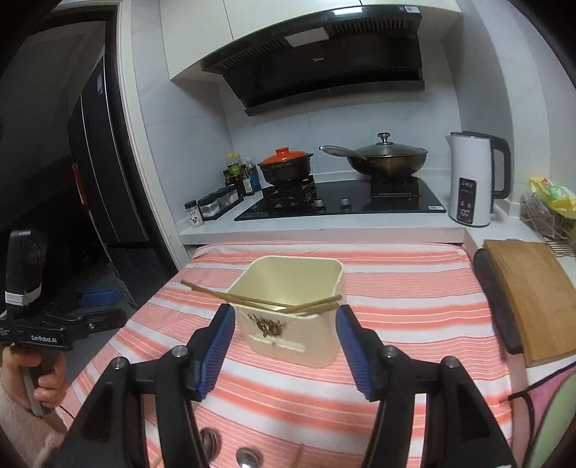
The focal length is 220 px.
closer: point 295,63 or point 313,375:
point 313,375
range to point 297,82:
78 cm
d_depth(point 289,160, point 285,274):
41 cm
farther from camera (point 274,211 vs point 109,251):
point 109,251
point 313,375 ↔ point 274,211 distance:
63 cm
